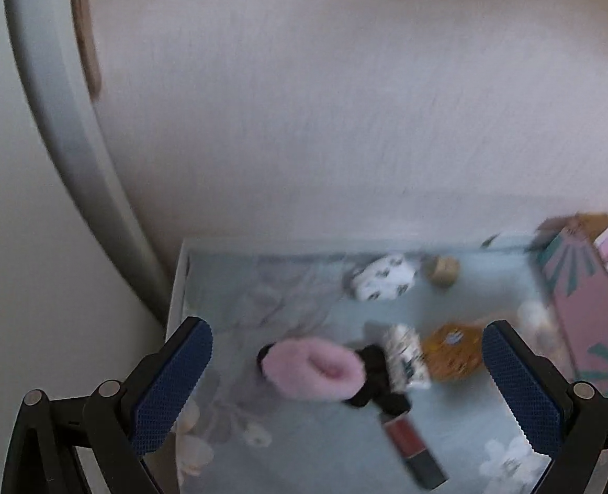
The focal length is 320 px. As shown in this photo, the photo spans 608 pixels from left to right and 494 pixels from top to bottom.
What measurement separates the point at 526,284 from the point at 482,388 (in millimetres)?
178

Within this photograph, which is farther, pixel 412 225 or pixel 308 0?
pixel 412 225

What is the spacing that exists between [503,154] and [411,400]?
27.1cm

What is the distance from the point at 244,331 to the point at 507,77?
35.8 cm

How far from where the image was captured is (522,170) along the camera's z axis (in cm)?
29.2

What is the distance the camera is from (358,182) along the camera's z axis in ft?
1.02

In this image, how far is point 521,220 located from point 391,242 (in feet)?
0.61

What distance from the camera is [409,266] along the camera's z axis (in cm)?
34.9

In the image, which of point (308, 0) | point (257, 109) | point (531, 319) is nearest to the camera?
point (308, 0)

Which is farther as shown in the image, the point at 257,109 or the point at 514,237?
the point at 514,237

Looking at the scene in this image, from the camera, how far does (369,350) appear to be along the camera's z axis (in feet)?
0.97

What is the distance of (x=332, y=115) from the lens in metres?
0.25

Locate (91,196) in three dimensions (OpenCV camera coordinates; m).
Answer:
(-0.210, -0.047, 0.263)

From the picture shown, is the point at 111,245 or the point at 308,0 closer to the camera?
the point at 308,0

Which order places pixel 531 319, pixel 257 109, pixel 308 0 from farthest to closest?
pixel 531 319
pixel 257 109
pixel 308 0

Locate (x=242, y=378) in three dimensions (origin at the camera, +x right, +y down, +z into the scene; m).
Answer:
(-0.064, 0.130, 0.299)

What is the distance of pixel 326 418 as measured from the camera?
10.91 inches

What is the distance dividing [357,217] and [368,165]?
0.07 m

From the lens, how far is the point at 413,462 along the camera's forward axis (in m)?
0.24

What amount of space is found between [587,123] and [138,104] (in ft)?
1.48

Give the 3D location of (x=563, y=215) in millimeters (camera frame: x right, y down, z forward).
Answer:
(367, -45, 347)

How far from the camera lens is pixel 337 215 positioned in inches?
13.74

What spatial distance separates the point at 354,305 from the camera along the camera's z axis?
1.159 feet
